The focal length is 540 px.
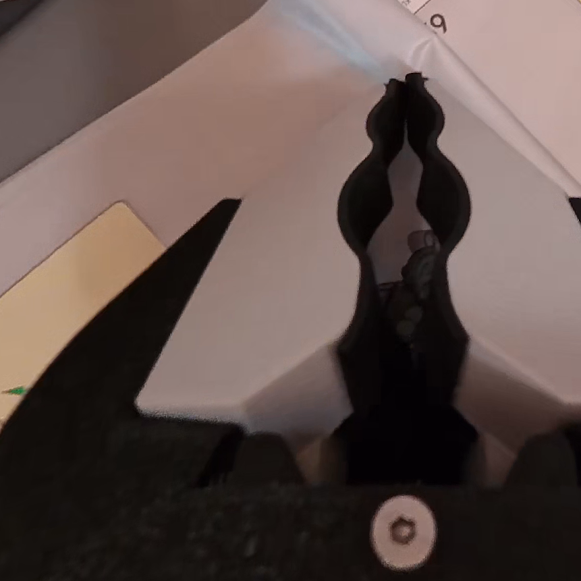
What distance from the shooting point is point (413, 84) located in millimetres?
119

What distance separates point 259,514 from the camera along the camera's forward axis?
5.9 centimetres

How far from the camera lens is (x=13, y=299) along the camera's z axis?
148 mm

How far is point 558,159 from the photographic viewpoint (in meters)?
0.14

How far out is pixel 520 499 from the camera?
55mm

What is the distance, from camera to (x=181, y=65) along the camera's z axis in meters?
0.15
